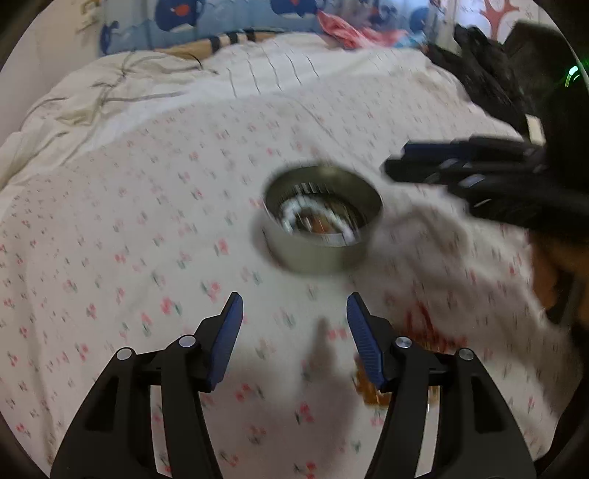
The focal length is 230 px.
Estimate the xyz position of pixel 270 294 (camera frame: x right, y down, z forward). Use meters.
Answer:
(-0.017, 0.041, 0.167)

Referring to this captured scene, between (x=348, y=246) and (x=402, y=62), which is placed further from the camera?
(x=402, y=62)

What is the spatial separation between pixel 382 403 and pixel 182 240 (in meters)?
0.215

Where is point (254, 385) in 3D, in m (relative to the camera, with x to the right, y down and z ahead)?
(-0.026, 0.097, 0.129)

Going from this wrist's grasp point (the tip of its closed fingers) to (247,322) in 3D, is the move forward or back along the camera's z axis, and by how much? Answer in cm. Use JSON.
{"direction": "forward", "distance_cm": 2.2}

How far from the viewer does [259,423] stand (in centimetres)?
11.4

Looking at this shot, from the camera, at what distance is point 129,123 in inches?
14.21

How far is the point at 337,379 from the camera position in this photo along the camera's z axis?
0.133 m

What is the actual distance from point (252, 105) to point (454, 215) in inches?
14.64

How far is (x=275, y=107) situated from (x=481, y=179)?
13.80 inches

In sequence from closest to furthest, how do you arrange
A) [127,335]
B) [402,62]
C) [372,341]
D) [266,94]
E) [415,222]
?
[372,341] → [127,335] → [415,222] → [266,94] → [402,62]

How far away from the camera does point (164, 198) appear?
8.72 inches

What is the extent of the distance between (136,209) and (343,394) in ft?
0.874

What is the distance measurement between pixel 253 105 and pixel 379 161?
25.4 centimetres

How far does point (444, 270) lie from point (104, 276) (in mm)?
329

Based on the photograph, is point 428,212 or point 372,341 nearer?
point 372,341

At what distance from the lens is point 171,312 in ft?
0.501

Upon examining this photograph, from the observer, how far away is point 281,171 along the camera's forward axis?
19.6 cm

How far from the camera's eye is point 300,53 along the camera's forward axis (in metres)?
0.485

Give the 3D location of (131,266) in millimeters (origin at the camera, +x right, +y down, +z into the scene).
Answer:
(-151, 25, 173)

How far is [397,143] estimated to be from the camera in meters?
0.295

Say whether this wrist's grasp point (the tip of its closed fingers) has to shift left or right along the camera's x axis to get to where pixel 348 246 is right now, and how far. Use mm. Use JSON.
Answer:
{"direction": "right", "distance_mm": 38}

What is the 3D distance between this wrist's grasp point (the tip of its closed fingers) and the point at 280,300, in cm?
3.6

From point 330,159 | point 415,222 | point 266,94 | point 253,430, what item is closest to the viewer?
point 253,430

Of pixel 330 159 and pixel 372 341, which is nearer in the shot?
pixel 372 341

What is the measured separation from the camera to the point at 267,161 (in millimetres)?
273

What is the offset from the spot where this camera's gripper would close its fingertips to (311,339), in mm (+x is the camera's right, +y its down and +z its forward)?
(13, 34, 17)
